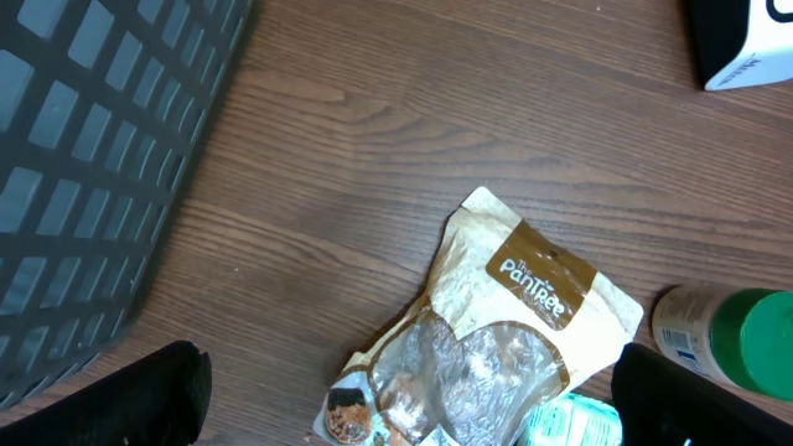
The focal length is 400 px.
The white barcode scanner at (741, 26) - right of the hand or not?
Yes.
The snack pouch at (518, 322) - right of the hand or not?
Yes.
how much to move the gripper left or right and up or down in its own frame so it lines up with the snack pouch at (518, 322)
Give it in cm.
Right 9 cm and down 11 cm.
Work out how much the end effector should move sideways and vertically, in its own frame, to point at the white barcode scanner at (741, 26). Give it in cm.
Right 26 cm and up 7 cm.
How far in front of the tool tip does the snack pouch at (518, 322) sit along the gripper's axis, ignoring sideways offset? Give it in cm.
15 cm.
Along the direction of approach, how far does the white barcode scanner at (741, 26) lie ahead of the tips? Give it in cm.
26 cm.
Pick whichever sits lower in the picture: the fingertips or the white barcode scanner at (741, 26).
The fingertips.
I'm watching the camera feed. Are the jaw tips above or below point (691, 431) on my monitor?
Above.
